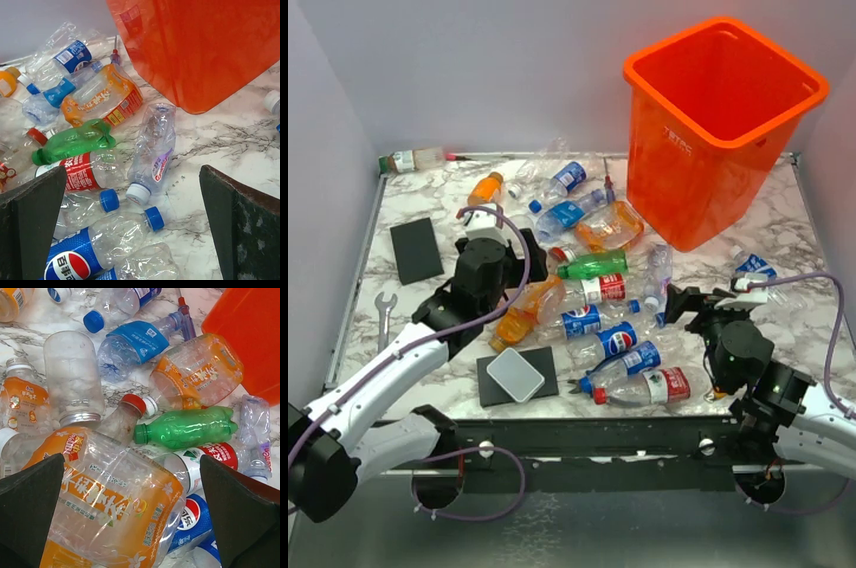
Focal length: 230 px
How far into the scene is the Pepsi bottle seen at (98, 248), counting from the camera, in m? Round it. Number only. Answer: 0.27
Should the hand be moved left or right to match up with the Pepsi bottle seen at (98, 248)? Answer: left
